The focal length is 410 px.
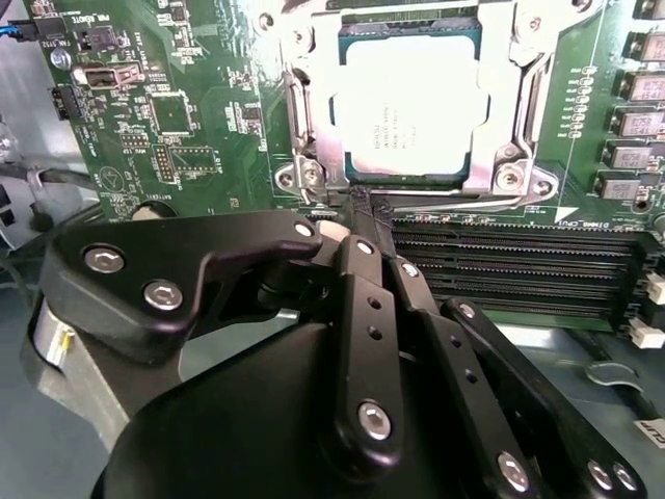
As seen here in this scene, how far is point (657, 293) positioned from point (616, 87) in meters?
0.07

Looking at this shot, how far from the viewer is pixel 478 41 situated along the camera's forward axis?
12.0 cm

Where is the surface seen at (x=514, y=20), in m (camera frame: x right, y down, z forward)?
(0.053, -0.065, 0.116)

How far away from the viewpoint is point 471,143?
0.443 feet

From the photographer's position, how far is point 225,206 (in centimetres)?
17.9

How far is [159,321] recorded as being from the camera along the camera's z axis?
0.216ft

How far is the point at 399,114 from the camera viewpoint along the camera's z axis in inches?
5.28

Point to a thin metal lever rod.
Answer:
[296, 109]

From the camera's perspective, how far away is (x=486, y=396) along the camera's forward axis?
3.15 inches

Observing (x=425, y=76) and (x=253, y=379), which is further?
(x=425, y=76)

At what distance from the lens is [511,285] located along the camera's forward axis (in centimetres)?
16.3

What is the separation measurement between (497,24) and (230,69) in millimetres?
89

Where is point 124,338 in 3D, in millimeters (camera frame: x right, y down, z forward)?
(-33, 15, 66)

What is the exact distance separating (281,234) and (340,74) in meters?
0.06

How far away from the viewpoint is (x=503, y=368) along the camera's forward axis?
100 millimetres

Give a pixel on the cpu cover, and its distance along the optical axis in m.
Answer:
(506,115), 0.129 m

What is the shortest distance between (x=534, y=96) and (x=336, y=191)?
0.07 meters

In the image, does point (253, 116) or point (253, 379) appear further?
point (253, 116)

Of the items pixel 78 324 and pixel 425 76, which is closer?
pixel 78 324
